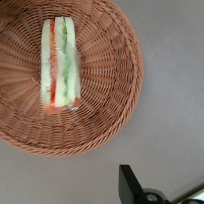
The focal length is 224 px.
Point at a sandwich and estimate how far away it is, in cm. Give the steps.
Pixel: (60, 66)
Edge pixels: (41, 63), (79, 63)
Span in the image = 79 - 41 = 38 px
Physical span ≈ 5.2 cm
Depth = focal length × physical span / span in the image = 224 × 5.2 / 38 = 30.7 cm
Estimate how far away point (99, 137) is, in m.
0.37
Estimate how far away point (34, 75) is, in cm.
39.0
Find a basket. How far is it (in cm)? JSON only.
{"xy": [4, 19], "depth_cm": 36.6}
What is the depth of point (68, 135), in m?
0.40
